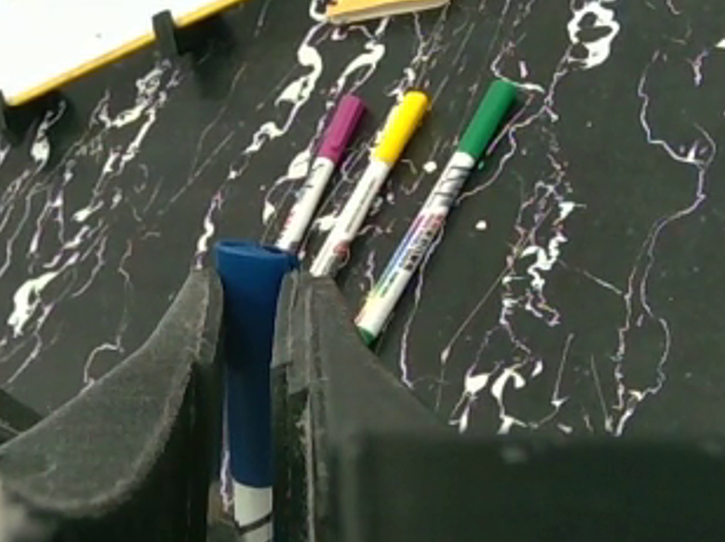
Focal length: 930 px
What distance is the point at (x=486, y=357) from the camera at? around 36.0 centimetres
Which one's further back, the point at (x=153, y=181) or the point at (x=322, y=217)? the point at (x=153, y=181)
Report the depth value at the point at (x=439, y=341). around 37.4 centimetres
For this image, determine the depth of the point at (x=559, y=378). around 34.0 centimetres
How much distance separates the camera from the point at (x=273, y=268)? around 14.3 centimetres
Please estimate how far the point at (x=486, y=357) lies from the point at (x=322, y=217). around 12.4 centimetres
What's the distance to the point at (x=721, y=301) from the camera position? around 32.5 centimetres
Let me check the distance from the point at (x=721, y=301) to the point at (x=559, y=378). around 6.1 centimetres
